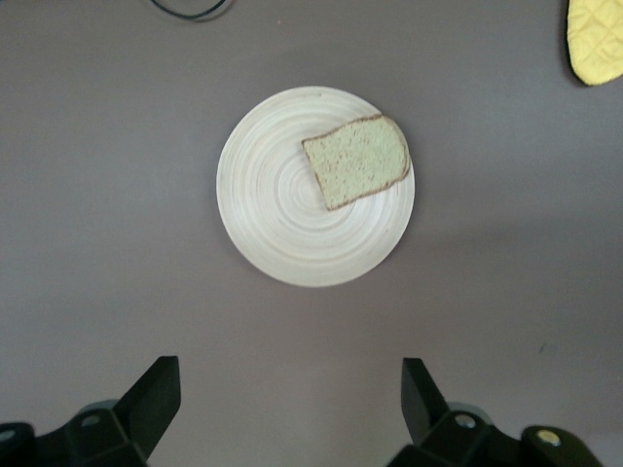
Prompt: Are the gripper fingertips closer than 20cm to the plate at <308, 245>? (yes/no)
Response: No

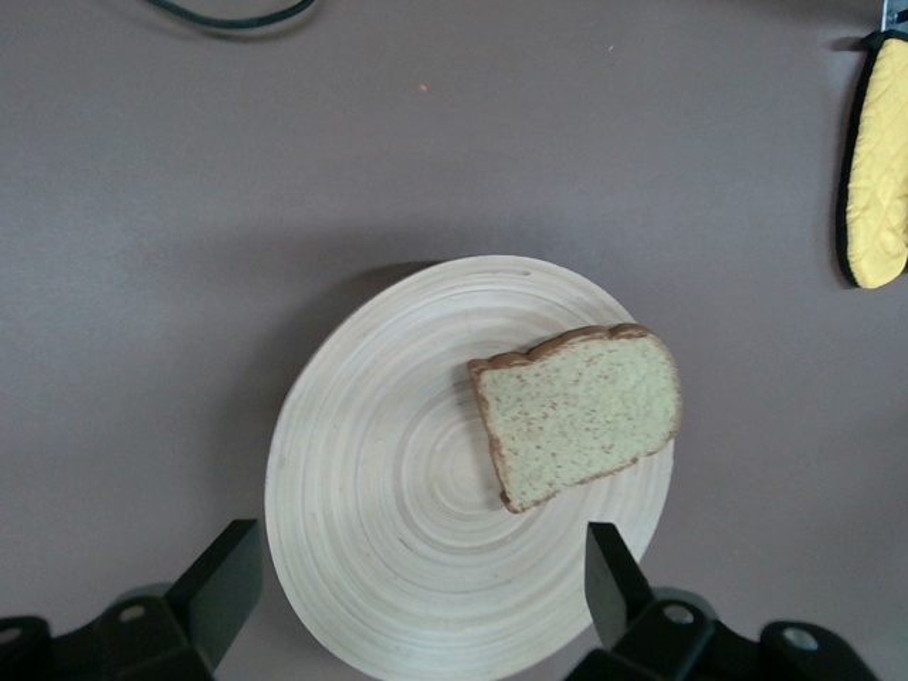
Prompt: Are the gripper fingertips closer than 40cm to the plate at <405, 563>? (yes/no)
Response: Yes

